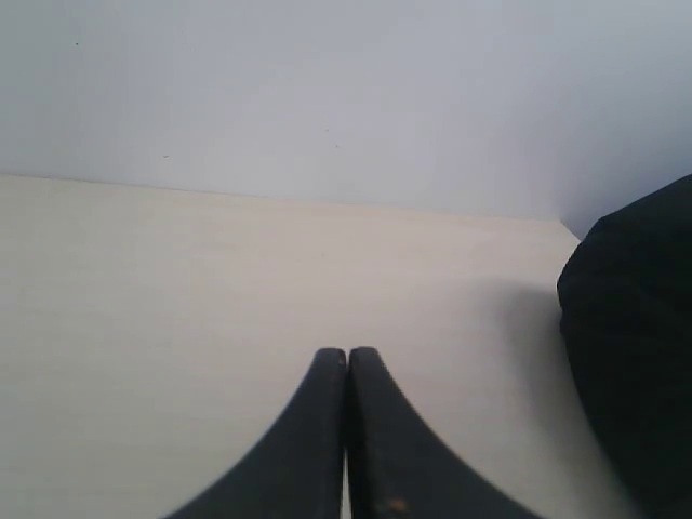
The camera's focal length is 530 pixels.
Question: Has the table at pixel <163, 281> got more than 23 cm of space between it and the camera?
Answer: yes

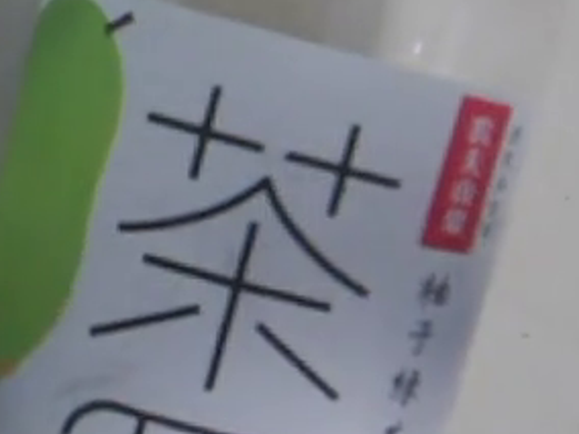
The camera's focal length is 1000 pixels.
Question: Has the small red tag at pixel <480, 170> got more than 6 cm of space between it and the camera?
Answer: yes

